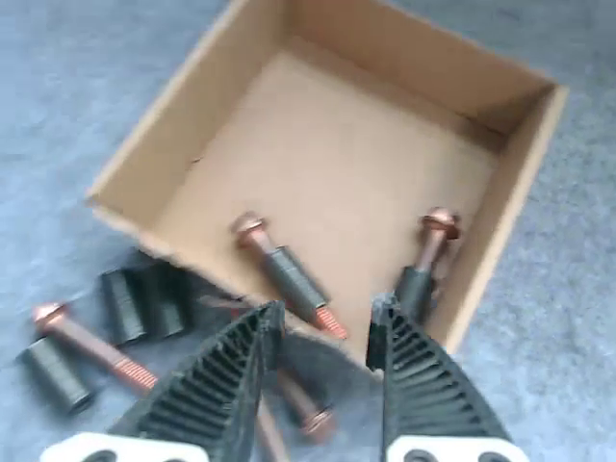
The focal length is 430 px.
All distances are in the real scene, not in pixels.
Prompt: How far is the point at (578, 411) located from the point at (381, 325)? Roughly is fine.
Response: Approx. 6 inches

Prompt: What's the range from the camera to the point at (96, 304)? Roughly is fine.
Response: Approx. 8 inches

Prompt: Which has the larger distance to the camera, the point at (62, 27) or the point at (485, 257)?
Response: The point at (62, 27)

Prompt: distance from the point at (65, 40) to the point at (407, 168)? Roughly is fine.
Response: Approx. 8 inches

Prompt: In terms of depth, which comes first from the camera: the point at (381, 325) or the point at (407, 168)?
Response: The point at (381, 325)

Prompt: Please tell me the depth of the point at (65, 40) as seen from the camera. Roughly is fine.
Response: Approx. 10 inches

